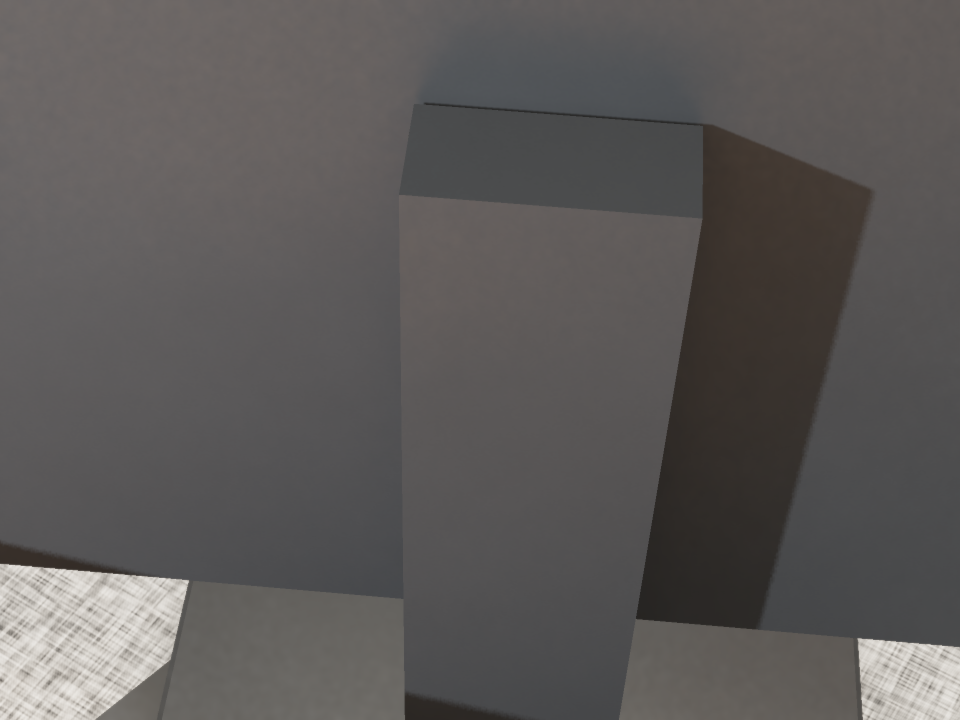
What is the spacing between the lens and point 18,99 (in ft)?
1.16

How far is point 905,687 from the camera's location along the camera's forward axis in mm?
586

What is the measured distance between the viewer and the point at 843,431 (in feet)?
1.34

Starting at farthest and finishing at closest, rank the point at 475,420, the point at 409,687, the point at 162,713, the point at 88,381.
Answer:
the point at 162,713 > the point at 409,687 > the point at 88,381 > the point at 475,420

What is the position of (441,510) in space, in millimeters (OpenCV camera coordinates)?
(-9, 33, 399)

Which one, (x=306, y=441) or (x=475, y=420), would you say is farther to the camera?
(x=306, y=441)

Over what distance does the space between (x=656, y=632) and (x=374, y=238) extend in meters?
0.25

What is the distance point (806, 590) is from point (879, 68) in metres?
0.17

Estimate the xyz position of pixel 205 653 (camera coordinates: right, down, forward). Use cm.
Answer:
(-8.7, 9.4, 57.5)

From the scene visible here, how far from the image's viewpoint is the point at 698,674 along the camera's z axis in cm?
57.5

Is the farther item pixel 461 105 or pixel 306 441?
pixel 306 441

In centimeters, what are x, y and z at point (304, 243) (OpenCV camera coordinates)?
(-3.7, -2.4, 37.7)

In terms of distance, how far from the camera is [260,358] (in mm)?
406

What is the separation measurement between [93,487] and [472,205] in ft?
0.54

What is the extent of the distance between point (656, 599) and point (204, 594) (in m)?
0.18

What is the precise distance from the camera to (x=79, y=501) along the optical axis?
17.88 inches

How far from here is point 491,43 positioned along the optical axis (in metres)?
0.33

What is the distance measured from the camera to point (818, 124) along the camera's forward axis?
34.1 cm

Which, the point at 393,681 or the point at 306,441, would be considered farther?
the point at 393,681

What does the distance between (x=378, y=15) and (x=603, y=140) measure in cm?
4.8

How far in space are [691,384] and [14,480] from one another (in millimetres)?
172

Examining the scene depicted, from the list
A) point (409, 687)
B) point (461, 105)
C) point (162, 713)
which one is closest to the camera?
point (461, 105)

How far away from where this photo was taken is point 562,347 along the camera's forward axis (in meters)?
0.35
